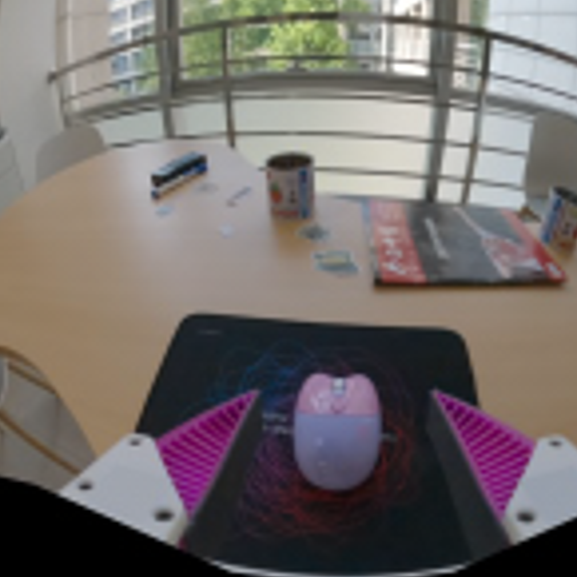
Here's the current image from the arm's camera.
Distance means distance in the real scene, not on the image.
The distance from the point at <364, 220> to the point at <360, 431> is 35.2 cm.
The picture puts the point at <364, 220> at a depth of 50.3 cm.
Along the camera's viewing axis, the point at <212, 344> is 34.4 cm out.
